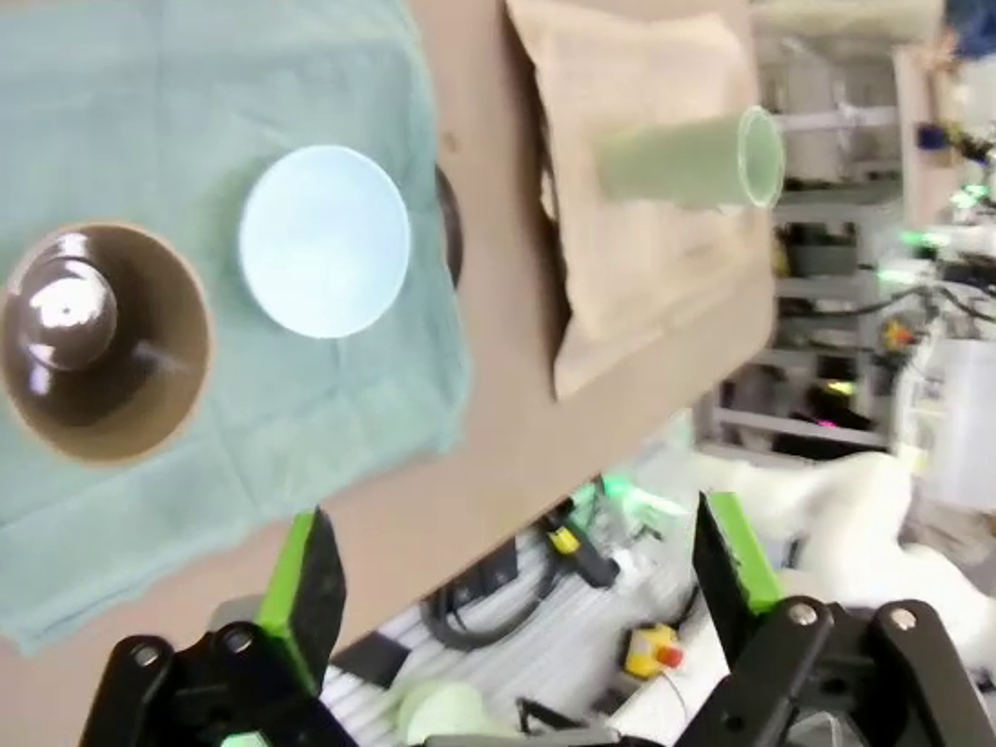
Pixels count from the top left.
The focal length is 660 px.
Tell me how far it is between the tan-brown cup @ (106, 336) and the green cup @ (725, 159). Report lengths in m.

A string stretched from the tan-brown cup @ (106, 336) to the green cup @ (725, 159) would measure 0.472 meters.

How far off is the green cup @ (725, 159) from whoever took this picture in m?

Seen from the camera, the green cup @ (725, 159) lies at a depth of 0.530 meters.

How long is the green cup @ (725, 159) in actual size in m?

From one end to the other, the green cup @ (725, 159) is roughly 0.178 meters.

